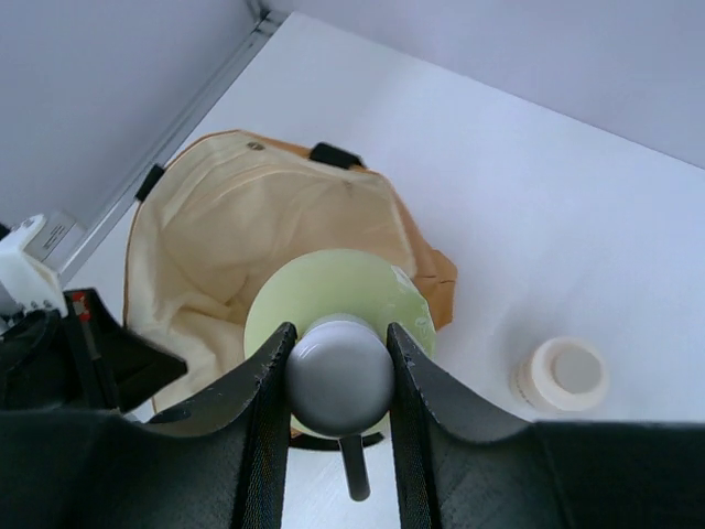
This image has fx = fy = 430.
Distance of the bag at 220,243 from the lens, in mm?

467 millimeters

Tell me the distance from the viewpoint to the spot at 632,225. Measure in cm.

56.0 centimeters

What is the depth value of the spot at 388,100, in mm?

692 millimeters

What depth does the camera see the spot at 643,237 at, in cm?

55.2 centimeters

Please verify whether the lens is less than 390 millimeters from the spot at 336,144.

nope

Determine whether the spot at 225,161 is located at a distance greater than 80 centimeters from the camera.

nope

